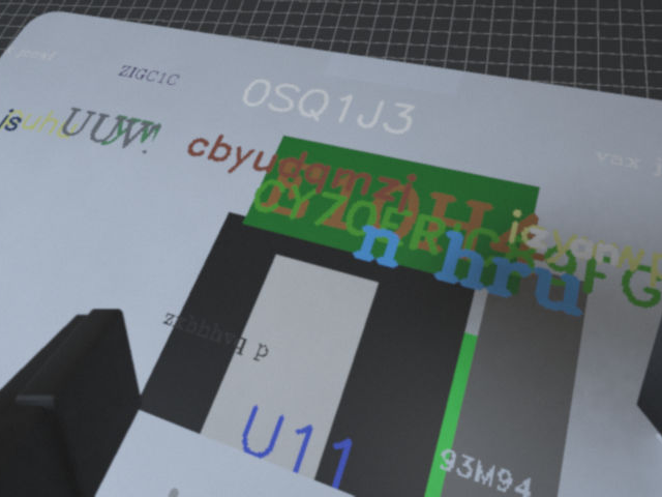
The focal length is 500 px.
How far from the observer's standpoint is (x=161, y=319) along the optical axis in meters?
0.185

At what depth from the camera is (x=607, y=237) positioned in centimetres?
17.9

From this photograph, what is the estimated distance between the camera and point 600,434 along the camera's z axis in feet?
0.500

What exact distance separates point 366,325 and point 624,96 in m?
0.140

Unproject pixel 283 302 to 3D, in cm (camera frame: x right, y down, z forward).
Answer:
(-1.7, 2.0, 18.3)

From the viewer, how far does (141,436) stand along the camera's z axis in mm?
167

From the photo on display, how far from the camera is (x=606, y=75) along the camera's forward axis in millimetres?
212

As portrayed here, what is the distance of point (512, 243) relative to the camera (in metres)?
0.183

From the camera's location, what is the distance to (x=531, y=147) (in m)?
0.200

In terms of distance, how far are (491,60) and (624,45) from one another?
55mm

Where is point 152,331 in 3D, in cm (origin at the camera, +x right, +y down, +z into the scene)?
(-6.6, 3.1, 18.3)

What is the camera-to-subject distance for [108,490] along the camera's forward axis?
0.527 feet

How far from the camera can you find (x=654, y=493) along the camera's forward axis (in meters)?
0.144

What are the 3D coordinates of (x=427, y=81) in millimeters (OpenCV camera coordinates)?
(42, -73, 221)
